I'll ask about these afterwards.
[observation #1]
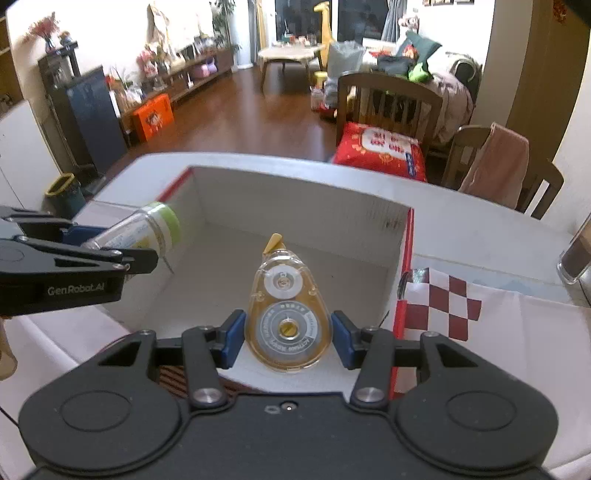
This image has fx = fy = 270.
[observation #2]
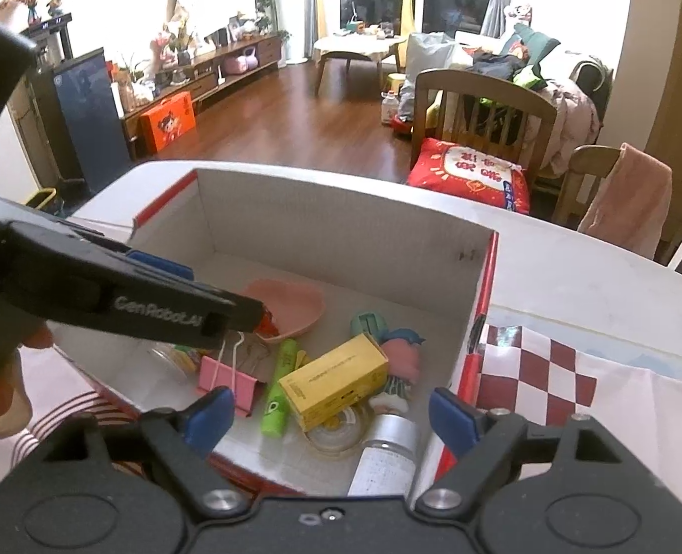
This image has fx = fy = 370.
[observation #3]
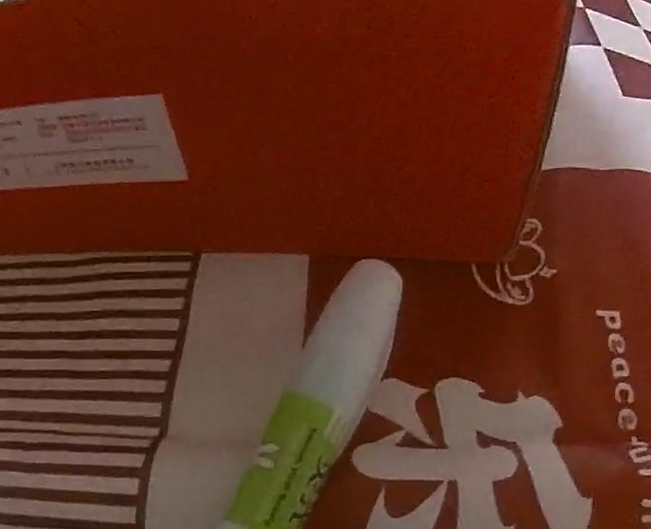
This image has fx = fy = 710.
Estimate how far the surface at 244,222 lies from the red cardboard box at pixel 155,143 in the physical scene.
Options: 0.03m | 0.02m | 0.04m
0.04m
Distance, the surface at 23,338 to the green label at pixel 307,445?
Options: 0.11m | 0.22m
0.11m
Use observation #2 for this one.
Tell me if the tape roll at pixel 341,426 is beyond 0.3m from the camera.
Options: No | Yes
No
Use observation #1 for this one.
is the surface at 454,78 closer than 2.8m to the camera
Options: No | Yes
Yes
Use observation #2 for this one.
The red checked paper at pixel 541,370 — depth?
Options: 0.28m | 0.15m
0.28m
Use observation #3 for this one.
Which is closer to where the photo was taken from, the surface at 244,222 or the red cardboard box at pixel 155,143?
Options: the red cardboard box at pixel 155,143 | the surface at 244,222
the red cardboard box at pixel 155,143
